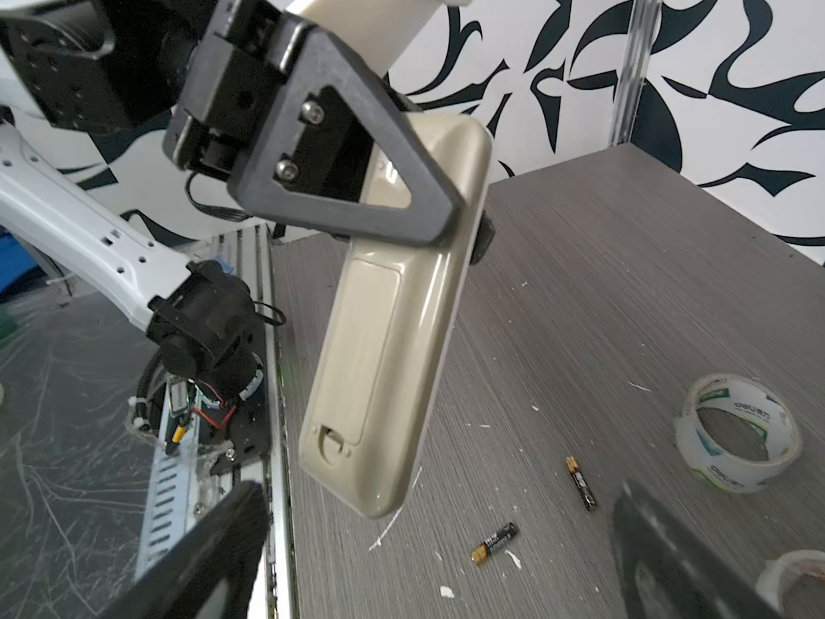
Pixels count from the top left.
If a cord tied at the lens exactly reached the batteries, would it be too short for the remote control?
Answer:
No
Suppose the remote control and the batteries were shifted, keeping their distances from the camera, so it looked straight through both. Which would be in front, the remote control or the batteries?
Answer:
The remote control
If you spun the picture half a turn, which of the batteries or the remote control would sit lower in the frame?
Answer:
The remote control
